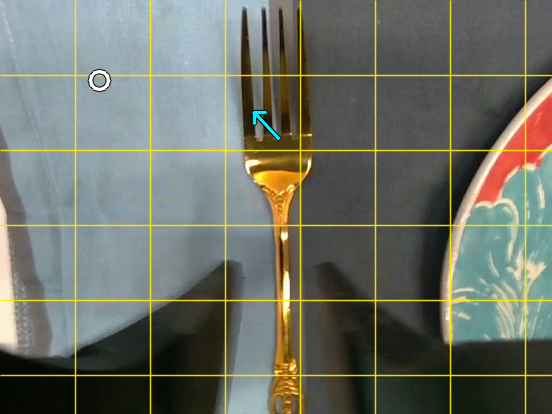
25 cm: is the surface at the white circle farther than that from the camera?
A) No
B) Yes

A) No

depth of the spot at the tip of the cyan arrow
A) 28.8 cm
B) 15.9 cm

B) 15.9 cm

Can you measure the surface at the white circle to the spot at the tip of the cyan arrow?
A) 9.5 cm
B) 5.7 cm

B) 5.7 cm

